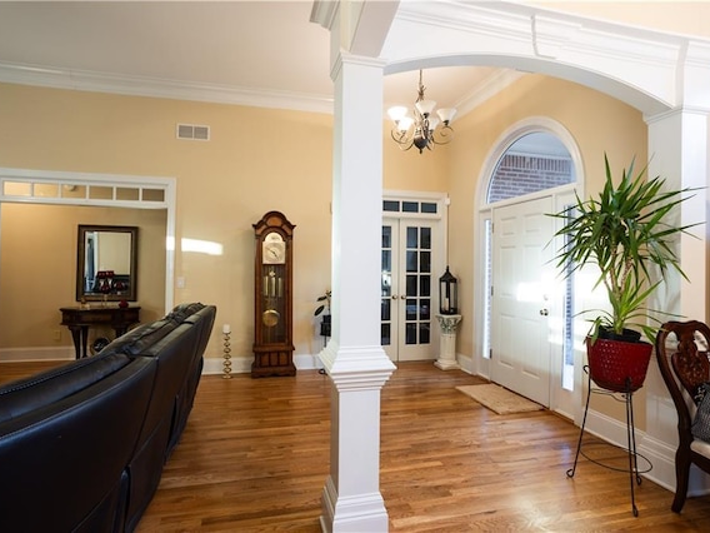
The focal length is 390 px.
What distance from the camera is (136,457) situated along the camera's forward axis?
5.41ft

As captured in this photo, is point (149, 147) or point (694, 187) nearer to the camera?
point (694, 187)

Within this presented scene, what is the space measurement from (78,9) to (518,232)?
14.5 ft

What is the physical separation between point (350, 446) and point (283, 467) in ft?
3.03

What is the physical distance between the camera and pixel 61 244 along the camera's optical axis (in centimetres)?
538

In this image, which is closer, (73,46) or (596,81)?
(596,81)

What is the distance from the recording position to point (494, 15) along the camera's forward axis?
6.77ft

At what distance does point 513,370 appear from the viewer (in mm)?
4188

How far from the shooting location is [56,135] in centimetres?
421

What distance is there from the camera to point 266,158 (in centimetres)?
482

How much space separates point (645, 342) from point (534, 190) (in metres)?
2.13

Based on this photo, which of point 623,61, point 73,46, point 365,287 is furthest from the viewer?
point 73,46

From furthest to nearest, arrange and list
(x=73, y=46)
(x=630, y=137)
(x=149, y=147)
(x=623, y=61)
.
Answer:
(x=149, y=147), (x=73, y=46), (x=630, y=137), (x=623, y=61)

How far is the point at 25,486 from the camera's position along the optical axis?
0.80m

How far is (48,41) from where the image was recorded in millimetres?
3545

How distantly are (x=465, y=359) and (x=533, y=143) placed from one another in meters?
2.66

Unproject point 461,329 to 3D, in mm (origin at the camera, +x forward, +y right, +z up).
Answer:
(5151, 1387, -824)

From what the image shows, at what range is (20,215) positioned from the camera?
5.20 metres

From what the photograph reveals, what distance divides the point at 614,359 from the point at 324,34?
10.8 ft

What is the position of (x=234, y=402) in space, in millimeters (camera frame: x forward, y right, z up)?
(3673, -1150, -1289)

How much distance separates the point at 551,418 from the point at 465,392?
85 centimetres

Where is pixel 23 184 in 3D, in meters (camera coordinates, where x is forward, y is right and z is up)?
(4.27, -3.74, 0.92)
